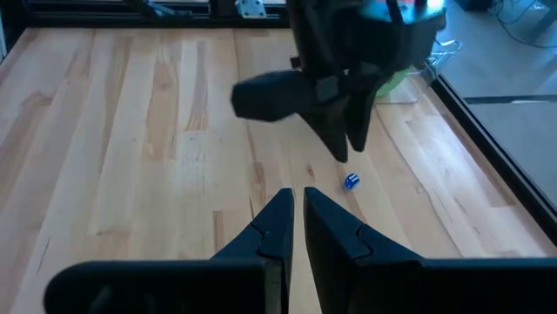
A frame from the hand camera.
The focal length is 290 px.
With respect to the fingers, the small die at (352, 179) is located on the right.
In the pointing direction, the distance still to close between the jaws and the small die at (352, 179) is 23 cm.
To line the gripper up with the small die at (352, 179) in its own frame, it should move 9 cm to the right and 10 cm down.
